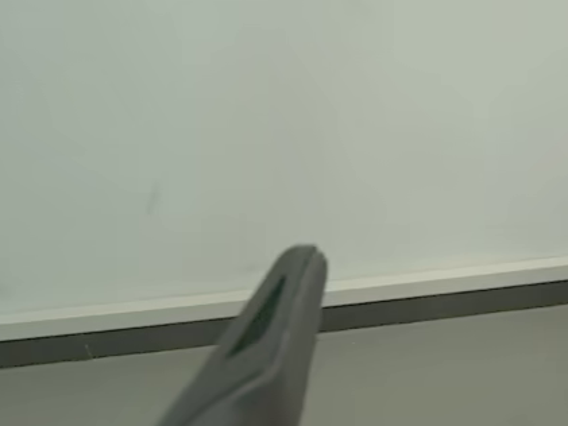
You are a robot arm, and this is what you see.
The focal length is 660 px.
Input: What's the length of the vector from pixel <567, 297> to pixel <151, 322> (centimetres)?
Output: About 47.0 centimetres apart.
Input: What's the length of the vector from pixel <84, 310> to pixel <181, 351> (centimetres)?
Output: About 11.0 centimetres apart.
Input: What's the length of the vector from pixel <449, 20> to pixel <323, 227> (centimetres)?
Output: About 24.5 centimetres apart.
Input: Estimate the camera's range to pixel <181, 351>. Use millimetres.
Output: That's 777 millimetres.
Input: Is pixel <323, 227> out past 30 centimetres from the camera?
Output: Yes.
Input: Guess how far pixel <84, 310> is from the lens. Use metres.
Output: Maybe 0.746 metres.
